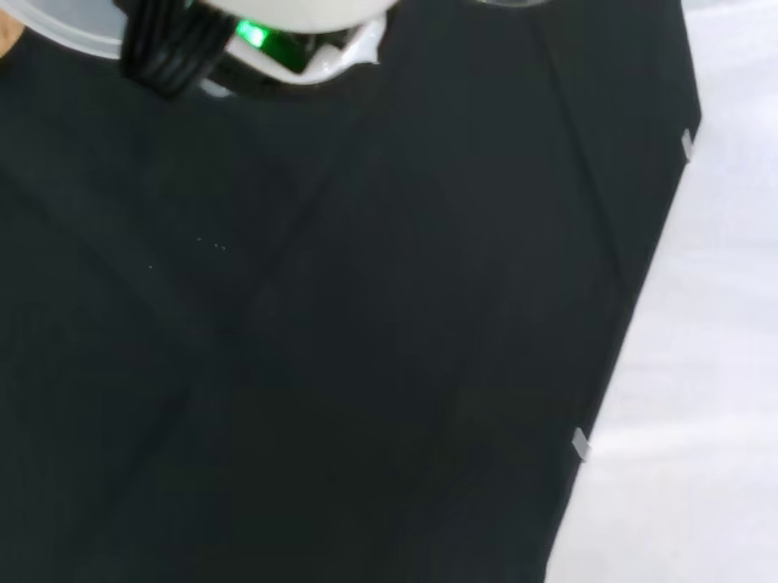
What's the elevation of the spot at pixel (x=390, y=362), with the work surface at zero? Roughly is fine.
0cm

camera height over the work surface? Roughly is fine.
30cm

